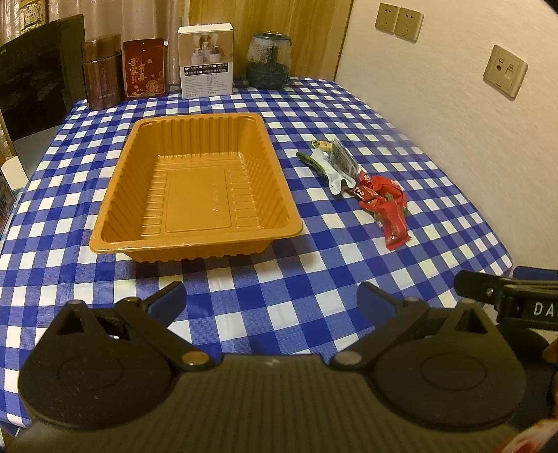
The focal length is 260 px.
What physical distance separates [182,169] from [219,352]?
289 mm

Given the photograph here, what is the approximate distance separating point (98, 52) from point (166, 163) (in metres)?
0.396

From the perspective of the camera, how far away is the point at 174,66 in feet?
1.966

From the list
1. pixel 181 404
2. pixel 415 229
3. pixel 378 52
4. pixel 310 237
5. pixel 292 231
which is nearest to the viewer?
pixel 181 404

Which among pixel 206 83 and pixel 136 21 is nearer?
pixel 206 83

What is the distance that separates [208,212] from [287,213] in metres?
0.125

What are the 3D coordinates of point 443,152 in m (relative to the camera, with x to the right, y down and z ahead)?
(0.399, -0.159, 0.495)

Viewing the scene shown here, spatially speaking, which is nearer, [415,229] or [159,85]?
[415,229]

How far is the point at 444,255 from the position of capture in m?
0.335

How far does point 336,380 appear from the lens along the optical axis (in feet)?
0.168

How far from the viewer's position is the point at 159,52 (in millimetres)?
499

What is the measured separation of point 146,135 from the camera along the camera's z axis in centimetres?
38.4

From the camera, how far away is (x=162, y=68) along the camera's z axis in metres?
0.534

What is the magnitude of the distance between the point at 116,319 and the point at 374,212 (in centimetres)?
35.7

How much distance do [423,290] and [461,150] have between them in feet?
1.193

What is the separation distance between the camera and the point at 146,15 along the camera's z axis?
97.8 centimetres

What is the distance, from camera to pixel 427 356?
5.3 cm

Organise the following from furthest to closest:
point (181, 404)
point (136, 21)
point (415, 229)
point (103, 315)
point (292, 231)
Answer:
point (136, 21), point (415, 229), point (292, 231), point (103, 315), point (181, 404)

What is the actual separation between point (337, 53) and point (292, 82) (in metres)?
0.211

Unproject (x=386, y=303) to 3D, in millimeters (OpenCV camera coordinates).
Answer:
(48, 35, 98)

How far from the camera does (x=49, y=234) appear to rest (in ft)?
0.885

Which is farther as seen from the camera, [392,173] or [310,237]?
[392,173]

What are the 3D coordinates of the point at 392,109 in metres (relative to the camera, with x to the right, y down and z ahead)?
(0.333, -0.306, 0.616)
